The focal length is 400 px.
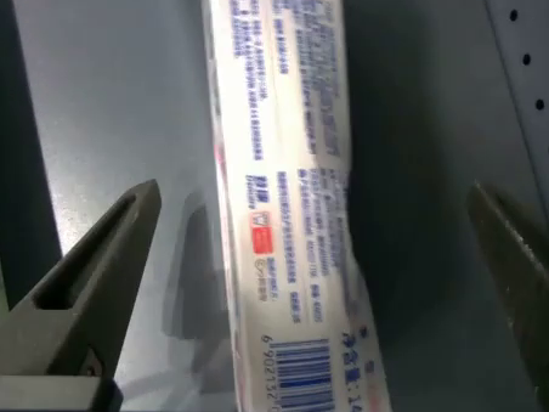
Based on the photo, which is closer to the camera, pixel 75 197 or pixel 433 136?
pixel 75 197

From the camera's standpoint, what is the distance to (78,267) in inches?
3.52

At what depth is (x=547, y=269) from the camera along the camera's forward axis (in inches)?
3.33

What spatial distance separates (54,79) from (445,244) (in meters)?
0.189

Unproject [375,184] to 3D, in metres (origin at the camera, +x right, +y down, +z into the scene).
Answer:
(0.048, -0.010, 0.187)

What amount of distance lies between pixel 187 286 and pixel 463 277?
0.432 ft

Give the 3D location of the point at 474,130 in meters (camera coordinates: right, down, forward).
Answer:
(0.102, -0.038, 0.200)

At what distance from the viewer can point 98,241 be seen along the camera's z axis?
0.319 ft

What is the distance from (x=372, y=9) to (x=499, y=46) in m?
0.071

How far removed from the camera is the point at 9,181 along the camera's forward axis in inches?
6.08

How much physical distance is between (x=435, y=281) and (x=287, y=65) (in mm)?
128

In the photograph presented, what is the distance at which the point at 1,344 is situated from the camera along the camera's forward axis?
6.9cm

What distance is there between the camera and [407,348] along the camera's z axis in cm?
18.4

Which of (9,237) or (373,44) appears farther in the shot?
(373,44)

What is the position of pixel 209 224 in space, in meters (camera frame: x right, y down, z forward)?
(-0.027, 0.008, 0.170)

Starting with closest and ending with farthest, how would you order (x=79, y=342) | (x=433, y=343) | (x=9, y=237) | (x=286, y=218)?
(x=79, y=342) < (x=286, y=218) < (x=9, y=237) < (x=433, y=343)

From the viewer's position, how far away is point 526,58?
0.634ft

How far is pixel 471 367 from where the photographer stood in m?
0.190

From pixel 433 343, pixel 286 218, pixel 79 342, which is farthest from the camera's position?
pixel 433 343

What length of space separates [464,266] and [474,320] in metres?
0.027

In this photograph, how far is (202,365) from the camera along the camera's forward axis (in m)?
0.165

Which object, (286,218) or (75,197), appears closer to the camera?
(286,218)
